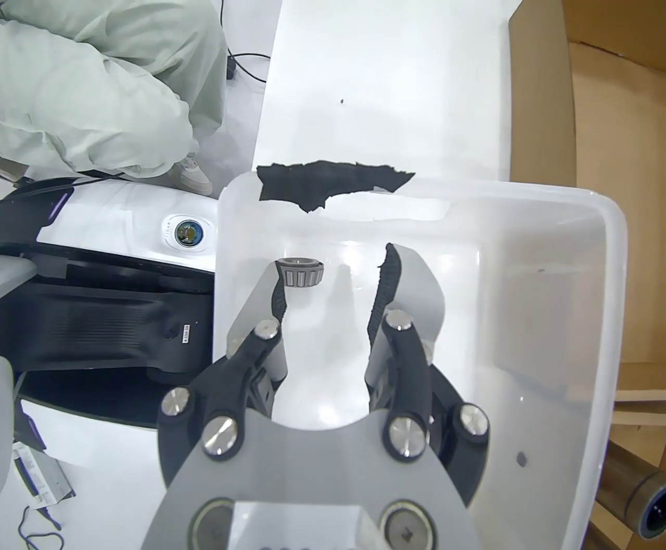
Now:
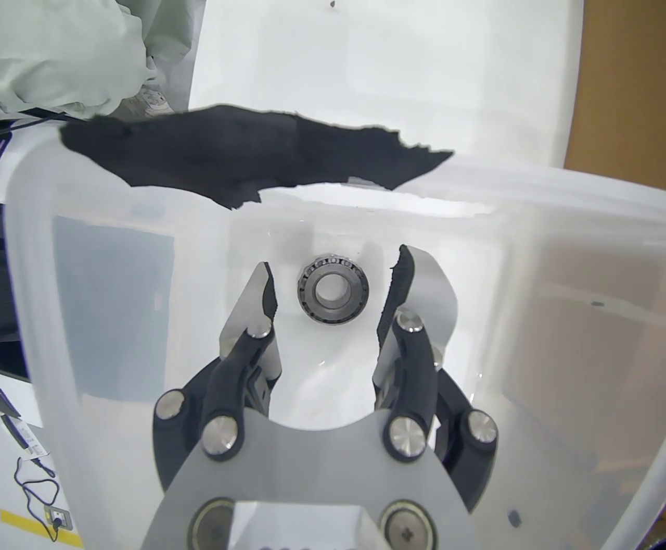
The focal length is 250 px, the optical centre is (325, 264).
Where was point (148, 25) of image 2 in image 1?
[190, 107]
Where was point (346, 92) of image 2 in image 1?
[355, 152]
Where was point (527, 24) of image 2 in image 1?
[471, 100]
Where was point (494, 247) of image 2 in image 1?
[467, 247]
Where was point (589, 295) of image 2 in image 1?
[531, 265]
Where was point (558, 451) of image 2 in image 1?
[536, 386]
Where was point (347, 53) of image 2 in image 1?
[354, 130]
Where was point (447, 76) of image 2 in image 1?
[420, 139]
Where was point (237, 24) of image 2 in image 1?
[284, 115]
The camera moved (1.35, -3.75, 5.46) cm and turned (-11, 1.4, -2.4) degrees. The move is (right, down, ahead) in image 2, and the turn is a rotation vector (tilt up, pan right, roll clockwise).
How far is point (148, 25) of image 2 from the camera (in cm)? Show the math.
Same point in image 1: (190, 107)
Lens distortion: too large to triangulate
Depth by eye ≈ 38.0 cm
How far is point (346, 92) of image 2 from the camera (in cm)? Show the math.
Same point in image 1: (355, 152)
Lens distortion: small
Without the rotation = (355, 152) rotated by (11, -1.4, 2.4) degrees = (358, 90)
Parallax in x = 358 - 346 = 12 px
Pixels from centre = 358 - 325 = 33 px
Depth = (focal length · move right - pixels from centre · move ahead) / parallax = (250 · 1.35 - 33 · 5.46) / 12 = (337.5 - 180.18) / 12 = 157.32 / 12 = 13.1 cm
